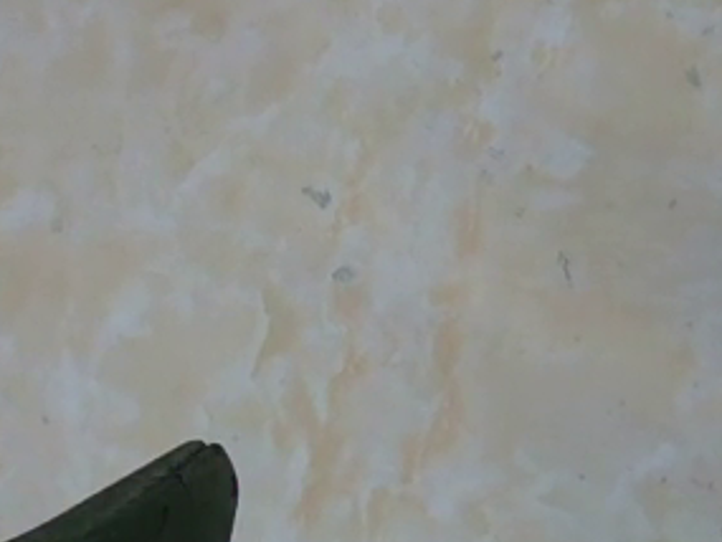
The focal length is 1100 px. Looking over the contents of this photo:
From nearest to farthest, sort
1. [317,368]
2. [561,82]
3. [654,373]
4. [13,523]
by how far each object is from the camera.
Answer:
[654,373] → [561,82] → [317,368] → [13,523]

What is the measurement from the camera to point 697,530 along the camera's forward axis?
0.878ft

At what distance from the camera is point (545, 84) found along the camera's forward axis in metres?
0.31

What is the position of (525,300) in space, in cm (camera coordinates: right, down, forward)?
(4.6, 0.8, 30.0)

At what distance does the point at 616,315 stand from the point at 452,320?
48 mm

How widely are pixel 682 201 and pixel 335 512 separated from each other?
0.13 metres

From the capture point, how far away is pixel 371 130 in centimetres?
33.2

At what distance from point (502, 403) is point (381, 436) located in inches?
1.50

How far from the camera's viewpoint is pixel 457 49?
32.2 cm

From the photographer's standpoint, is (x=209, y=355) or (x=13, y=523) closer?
(x=209, y=355)

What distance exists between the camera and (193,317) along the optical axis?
35.1 cm

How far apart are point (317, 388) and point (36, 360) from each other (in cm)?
10.6

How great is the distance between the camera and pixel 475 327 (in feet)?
1.00

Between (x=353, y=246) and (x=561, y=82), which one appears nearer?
(x=561, y=82)

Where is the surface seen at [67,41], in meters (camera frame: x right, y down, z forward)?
(-0.096, -0.077, 0.393)

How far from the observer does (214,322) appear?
348mm

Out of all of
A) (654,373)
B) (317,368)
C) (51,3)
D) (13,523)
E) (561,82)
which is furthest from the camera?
(51,3)

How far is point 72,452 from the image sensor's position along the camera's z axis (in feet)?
1.20

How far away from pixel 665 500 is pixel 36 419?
0.683 feet

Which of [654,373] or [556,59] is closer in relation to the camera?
[654,373]

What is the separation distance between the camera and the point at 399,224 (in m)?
0.32

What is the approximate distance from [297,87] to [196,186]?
0.04 metres

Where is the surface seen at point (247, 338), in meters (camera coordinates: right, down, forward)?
(-0.033, 0.021, 0.341)
